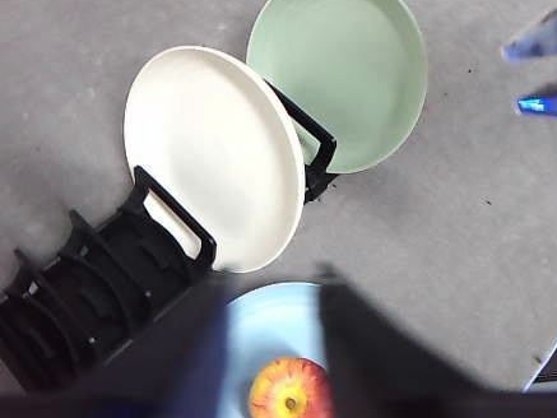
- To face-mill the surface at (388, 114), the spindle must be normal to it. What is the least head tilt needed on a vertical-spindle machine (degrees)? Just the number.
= 54
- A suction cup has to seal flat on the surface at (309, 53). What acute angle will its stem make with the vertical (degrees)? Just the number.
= 52
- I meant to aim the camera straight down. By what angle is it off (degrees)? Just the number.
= 28
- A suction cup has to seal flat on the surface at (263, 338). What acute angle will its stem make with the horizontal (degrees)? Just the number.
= 85
